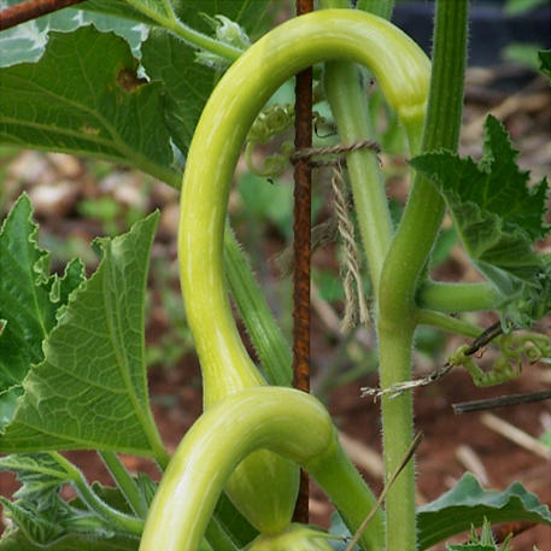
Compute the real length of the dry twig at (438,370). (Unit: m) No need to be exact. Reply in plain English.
Maybe 0.1 metres.
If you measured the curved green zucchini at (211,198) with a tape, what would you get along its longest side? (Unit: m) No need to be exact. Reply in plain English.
About 0.3 metres.
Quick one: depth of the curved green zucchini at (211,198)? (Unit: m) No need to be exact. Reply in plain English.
1.3 metres from the camera.
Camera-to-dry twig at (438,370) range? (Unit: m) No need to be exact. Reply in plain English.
About 1.2 metres.
